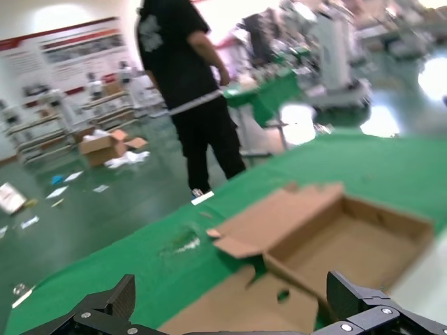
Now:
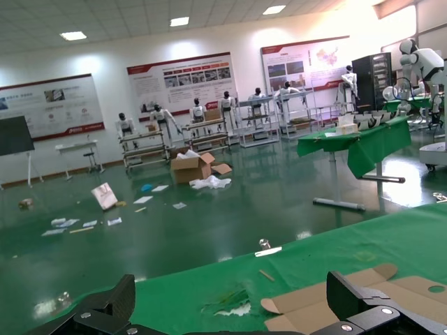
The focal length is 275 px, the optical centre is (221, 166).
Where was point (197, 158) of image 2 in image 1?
[107, 137]
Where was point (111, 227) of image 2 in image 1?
[26, 230]
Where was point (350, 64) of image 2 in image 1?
[240, 22]
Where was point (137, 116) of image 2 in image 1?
[21, 102]
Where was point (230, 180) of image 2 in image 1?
[147, 152]
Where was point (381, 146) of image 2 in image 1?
[277, 96]
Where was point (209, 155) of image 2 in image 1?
[119, 131]
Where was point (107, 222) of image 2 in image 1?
[21, 225]
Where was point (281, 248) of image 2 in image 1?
[212, 193]
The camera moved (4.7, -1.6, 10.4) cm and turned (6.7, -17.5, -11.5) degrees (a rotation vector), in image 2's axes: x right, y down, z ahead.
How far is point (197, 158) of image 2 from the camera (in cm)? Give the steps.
In image 1: (107, 137)
Lens distortion: small
With the camera's turn undone = (107, 137) rotated by (-6.7, 17.5, 11.5) degrees = (201, 158)
Shift in x = 201 - 197 = 4 px, too small to triangulate
Estimated depth ~ 438.5 cm
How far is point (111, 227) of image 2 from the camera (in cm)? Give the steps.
In image 1: (26, 230)
Lens distortion: small
With the camera's turn undone = (26, 230) rotated by (-6.7, 17.5, 11.5) degrees = (119, 225)
Shift in x = 119 - 111 = 8 px, too small to triangulate
Estimated depth ~ 334.5 cm
